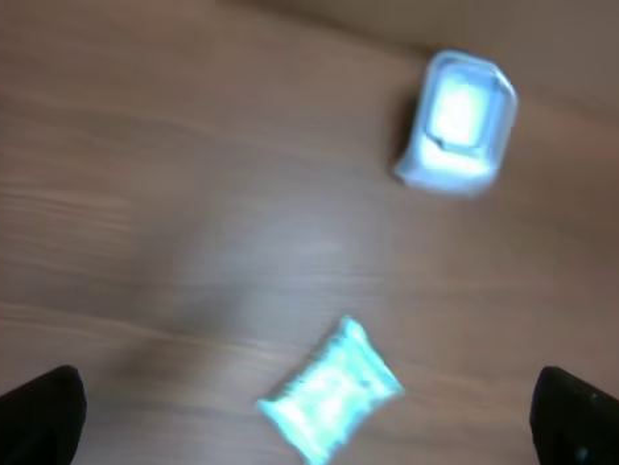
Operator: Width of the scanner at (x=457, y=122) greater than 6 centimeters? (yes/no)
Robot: Yes
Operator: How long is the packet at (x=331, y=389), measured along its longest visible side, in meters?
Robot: About 0.126 meters
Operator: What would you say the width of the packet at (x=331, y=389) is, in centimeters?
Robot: About 8.4 centimeters
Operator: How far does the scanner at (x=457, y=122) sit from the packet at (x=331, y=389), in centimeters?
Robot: About 30.6 centimeters
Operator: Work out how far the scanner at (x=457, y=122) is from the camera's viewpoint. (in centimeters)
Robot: About 44.9 centimeters
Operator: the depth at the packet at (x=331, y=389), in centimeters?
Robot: About 43.6 centimeters
